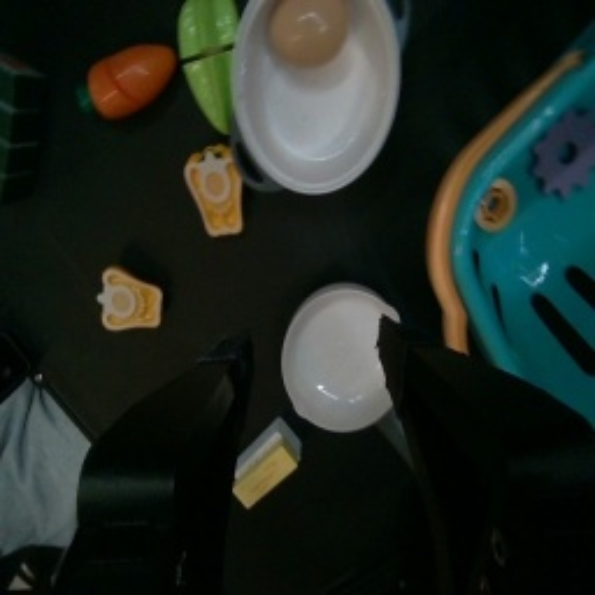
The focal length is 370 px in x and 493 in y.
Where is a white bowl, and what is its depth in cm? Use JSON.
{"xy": [310, 131], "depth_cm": 31.5}
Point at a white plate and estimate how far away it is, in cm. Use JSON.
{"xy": [333, 375], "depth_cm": 36.9}
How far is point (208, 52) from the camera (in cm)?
27.3
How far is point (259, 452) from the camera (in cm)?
38.1
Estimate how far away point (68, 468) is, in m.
0.569
